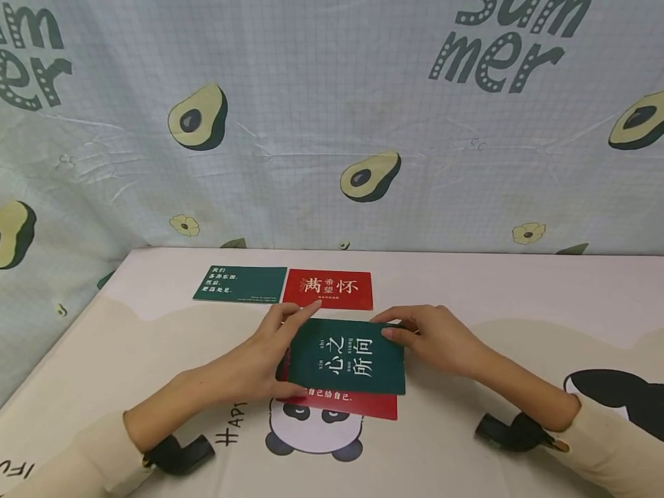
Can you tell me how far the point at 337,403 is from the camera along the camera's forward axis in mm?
394

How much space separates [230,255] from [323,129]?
29.8 cm

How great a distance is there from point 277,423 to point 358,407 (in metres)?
0.096

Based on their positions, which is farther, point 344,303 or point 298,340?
point 344,303

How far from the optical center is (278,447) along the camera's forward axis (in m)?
0.353

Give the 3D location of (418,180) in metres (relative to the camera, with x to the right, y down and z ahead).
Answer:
(0.134, -0.119, 0.532)

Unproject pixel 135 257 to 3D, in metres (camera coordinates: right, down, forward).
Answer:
(-0.369, 0.017, 0.597)

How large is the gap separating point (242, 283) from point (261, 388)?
245 millimetres

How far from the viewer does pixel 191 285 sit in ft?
1.768

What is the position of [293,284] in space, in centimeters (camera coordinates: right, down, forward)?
(-6.4, 6.6, 54.9)

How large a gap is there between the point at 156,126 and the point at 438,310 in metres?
0.463

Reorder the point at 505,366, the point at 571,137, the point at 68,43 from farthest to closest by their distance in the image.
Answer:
the point at 571,137 → the point at 68,43 → the point at 505,366

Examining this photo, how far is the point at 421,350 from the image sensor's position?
37.0cm

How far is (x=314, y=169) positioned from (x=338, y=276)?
0.202 metres

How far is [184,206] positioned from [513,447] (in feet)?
1.879

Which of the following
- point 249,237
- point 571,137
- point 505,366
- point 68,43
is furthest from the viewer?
point 249,237

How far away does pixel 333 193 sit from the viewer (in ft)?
1.827

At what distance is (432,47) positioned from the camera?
0.417 meters

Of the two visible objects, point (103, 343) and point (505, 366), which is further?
point (103, 343)

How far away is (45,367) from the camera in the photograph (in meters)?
0.405

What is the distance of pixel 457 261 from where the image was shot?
63.6 centimetres

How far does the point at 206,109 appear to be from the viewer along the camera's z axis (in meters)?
0.461

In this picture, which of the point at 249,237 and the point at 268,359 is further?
the point at 249,237
